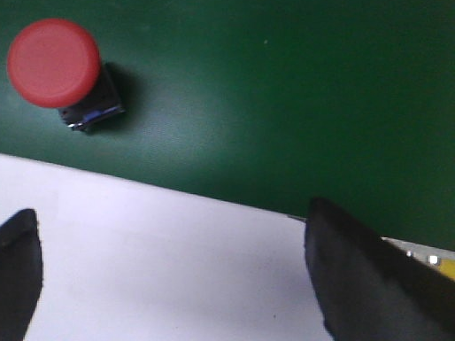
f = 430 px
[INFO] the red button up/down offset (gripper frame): 29 millimeters up
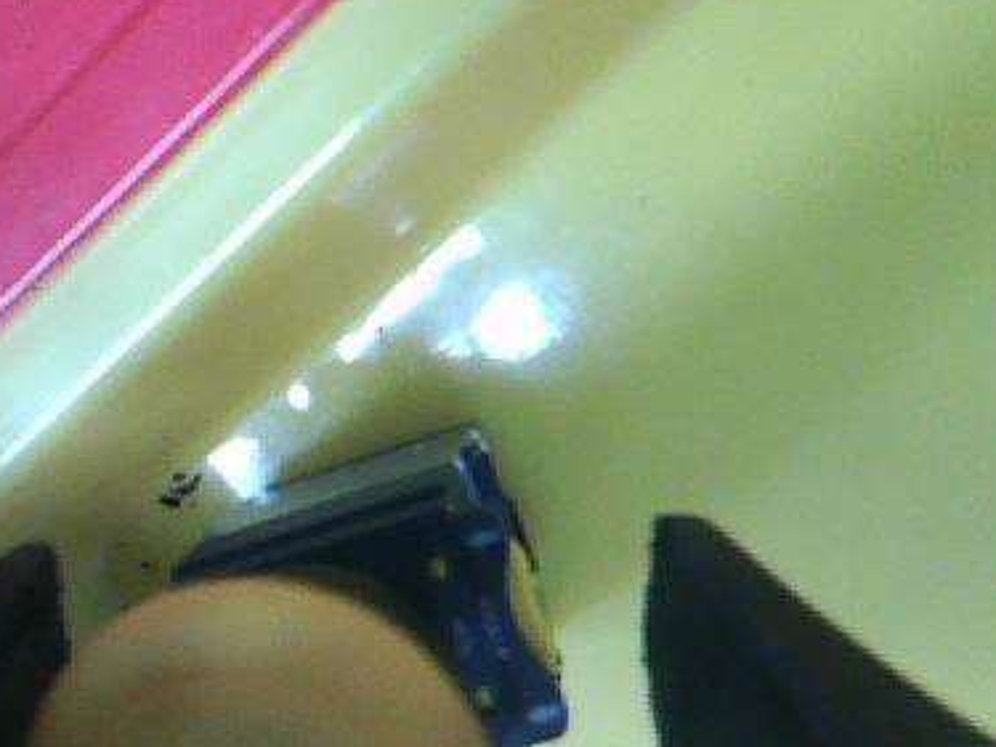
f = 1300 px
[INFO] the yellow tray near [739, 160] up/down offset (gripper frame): 27 millimeters up
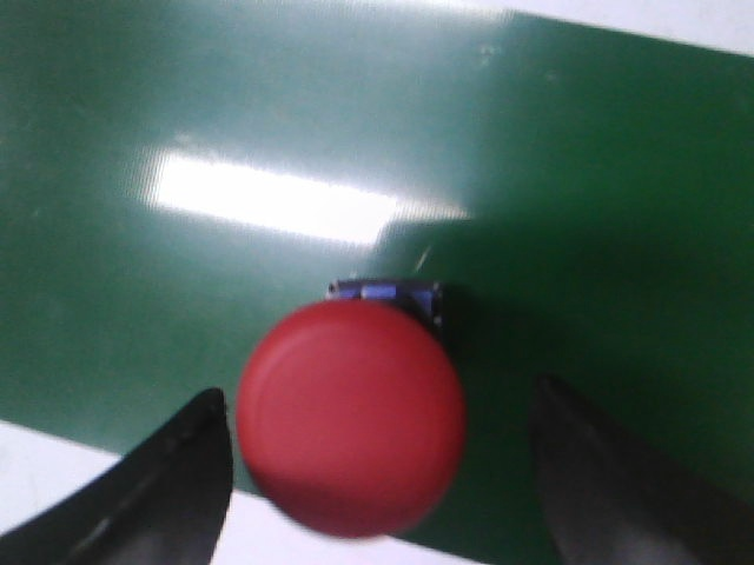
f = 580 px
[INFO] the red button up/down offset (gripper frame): 17 millimeters up
